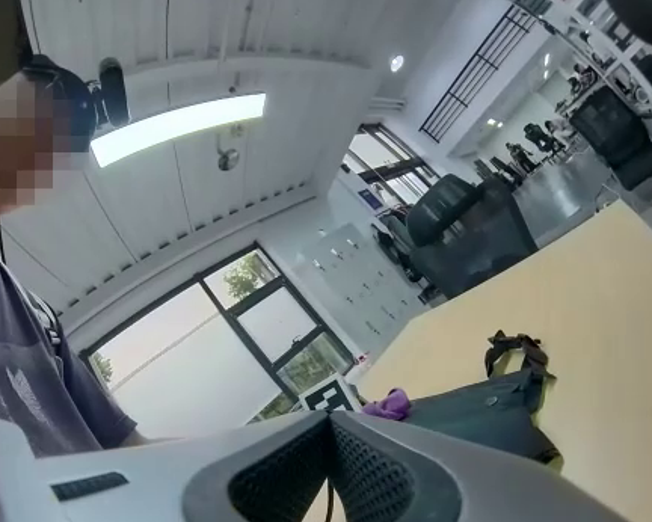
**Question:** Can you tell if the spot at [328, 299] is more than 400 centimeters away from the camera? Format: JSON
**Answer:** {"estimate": false}

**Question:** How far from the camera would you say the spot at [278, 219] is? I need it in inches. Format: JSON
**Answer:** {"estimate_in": 129}

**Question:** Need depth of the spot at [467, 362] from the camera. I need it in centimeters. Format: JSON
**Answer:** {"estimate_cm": 43}

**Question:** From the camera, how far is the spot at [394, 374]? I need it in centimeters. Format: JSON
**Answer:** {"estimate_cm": 68}

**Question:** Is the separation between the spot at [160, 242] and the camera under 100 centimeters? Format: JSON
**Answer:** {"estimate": false}

